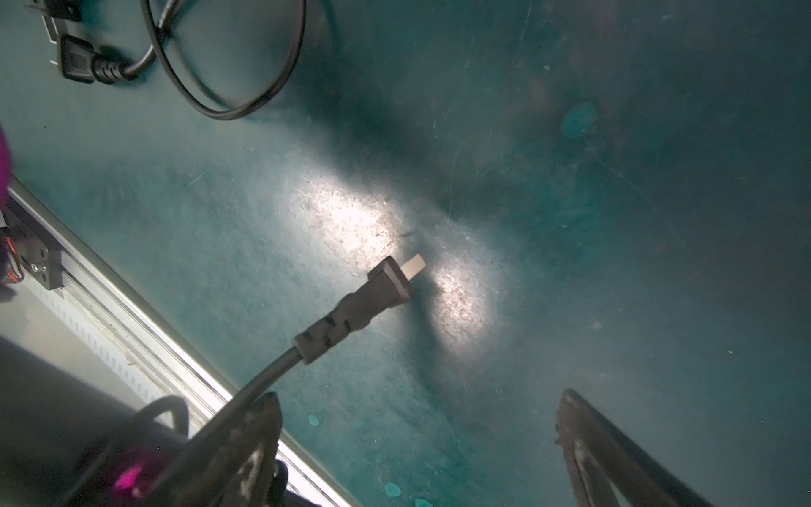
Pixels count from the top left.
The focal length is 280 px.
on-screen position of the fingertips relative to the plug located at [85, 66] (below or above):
below
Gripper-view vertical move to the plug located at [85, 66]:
up
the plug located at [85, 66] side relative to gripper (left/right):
left
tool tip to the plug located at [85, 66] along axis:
17.7 cm
